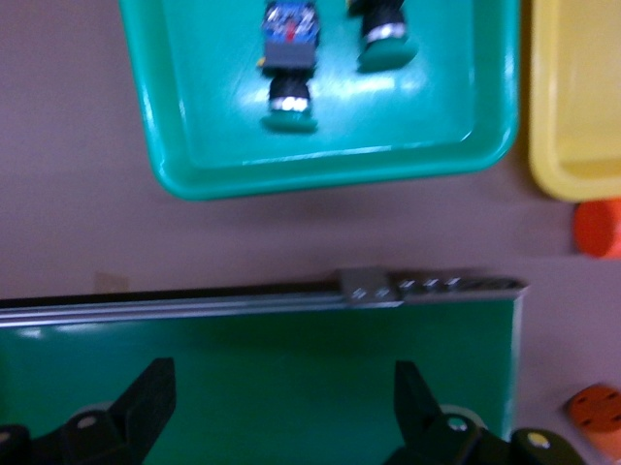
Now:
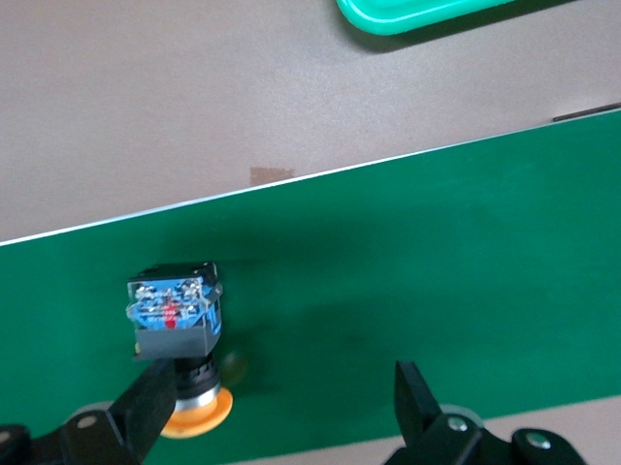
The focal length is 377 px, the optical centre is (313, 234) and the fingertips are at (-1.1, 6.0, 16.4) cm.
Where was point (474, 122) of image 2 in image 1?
[281, 265]
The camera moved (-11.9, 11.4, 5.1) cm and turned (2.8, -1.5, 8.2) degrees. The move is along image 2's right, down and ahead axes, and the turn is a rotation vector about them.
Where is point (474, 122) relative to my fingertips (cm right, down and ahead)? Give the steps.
Same point in image 1: (281, 265)
Lens distortion: small
With the camera's turn undone = (281, 265) rotated by (-2.8, 1.5, -8.2) degrees = (297, 287)
Disparity in x = 297 − 474 = -177 px
Pixels from centre = 297 − 313 = -16 px
Depth = (focal length × move right − pixels from centre × move ahead) / disparity = (377 × (-11.9) − (-16) × 5.1) / (-177) = (-4486.3 − (-81.6)) / (-177) = -4404.7 / (-177) = 24.9 cm
Right of the camera ≈ 10.8 cm
Down from the camera ≈ -7.5 cm
From the fingertips = (right, down, depth) − fingertips = (10.8, -7.5, 24.9) − (-1.1, 6.0, 16.4) = (11.9, -13.5, 8.5) cm
Would closing now pinch that exact spot? no
